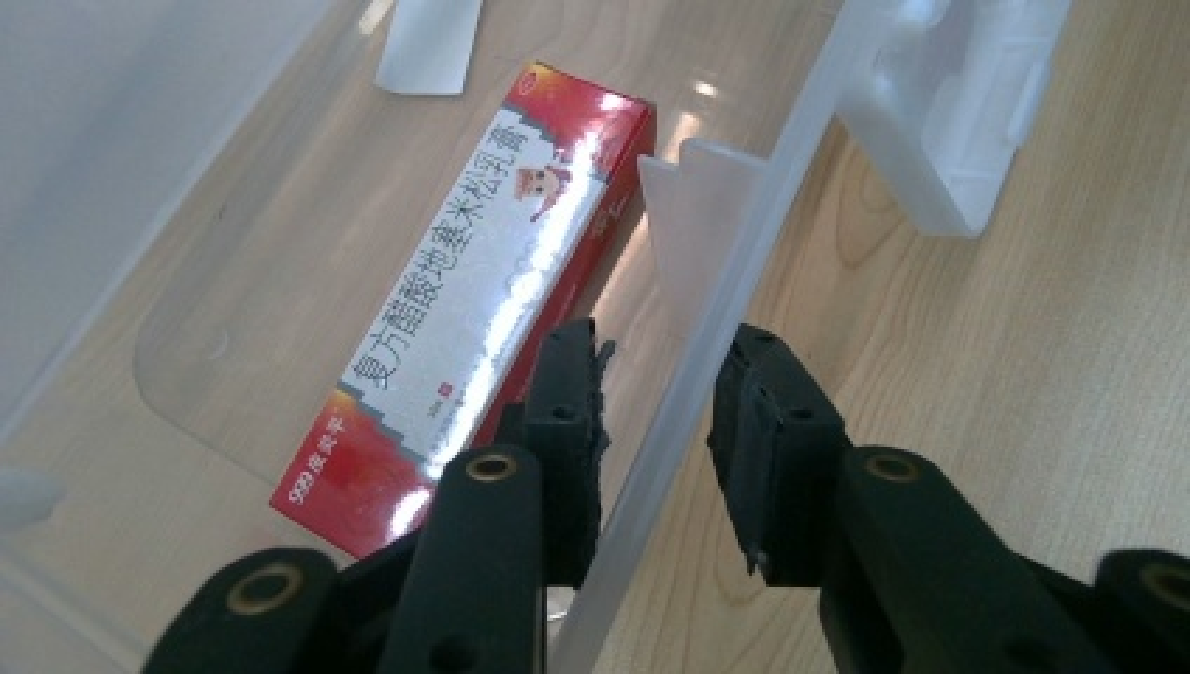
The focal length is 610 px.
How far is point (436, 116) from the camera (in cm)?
21.2
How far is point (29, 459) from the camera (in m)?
0.198
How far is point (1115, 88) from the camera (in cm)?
18.3
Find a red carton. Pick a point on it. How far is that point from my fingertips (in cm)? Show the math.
Where the fingertips would meet: at (647, 377), depth: about 11.4 cm
Red carton: at (515, 242), depth: about 16.1 cm
Ahead = object depth - fingertip depth = 16.1 - 11.4 = 4.7 cm
Right of the fingertips: about -3.1 cm
Down from the fingertips: about -3.2 cm
Straight-line distance = sqrt(ahead^2 + right^2 + down^2) = sqrt(4.7^2 + (-3.1)^2 + (-3.2)^2) = 6.5 cm
